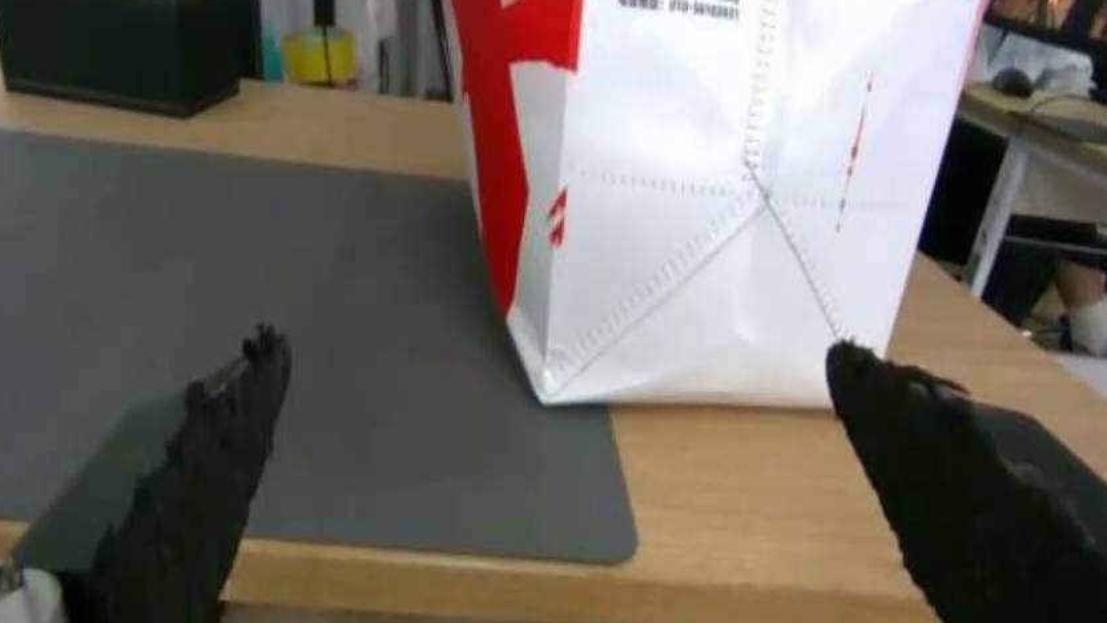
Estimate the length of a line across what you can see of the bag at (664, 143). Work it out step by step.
Physical size ≈ 23.4 cm
Endpoints: (469, 143), (945, 143)
Apparent size = 945 − 469 = 476 px
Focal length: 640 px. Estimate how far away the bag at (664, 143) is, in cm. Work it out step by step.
Depth = focal length × physical size / apparent size = 640 × 23.4 / 476 = 31.5 cm
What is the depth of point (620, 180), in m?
0.290
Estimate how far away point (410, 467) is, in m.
0.278
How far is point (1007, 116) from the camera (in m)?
1.264
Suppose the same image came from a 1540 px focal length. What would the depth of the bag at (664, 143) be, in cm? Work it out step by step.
Depth = focal length × physical size / apparent size = 1540 × 23.4 / 476 = 75.7 cm
